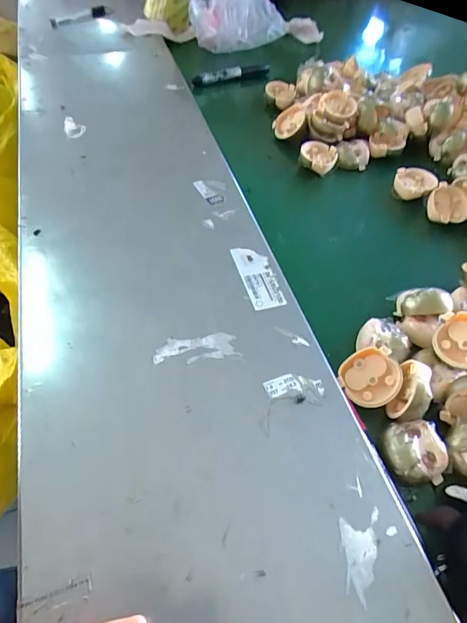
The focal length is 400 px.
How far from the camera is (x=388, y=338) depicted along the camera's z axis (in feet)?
1.178

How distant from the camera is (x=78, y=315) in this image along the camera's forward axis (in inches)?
13.99

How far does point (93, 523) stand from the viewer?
258mm

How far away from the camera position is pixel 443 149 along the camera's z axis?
550 millimetres

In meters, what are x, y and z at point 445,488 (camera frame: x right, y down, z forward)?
(0.159, 0.133, 0.303)

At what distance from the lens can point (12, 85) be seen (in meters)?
0.817

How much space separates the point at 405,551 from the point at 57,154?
21.39 inches

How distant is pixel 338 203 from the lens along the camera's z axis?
504 mm

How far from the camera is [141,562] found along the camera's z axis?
24.5 centimetres

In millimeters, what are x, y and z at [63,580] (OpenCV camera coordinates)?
(-99, 157, 236)

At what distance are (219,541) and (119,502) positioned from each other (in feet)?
0.229

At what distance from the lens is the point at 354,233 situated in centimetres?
47.8

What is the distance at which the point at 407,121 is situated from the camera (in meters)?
0.565

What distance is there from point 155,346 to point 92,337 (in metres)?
0.054

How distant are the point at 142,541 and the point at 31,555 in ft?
0.214

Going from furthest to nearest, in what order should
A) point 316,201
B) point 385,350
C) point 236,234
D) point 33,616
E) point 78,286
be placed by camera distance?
point 316,201, point 236,234, point 78,286, point 385,350, point 33,616

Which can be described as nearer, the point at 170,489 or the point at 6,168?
the point at 170,489

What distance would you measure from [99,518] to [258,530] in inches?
4.05

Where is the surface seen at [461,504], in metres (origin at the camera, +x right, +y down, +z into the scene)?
(0.162, 0.137, 0.287)

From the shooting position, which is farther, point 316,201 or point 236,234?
point 316,201

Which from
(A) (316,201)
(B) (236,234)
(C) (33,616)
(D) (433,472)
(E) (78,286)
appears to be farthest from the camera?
(A) (316,201)

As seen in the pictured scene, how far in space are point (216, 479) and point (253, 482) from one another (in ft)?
0.084

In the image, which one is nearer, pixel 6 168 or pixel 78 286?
pixel 78 286
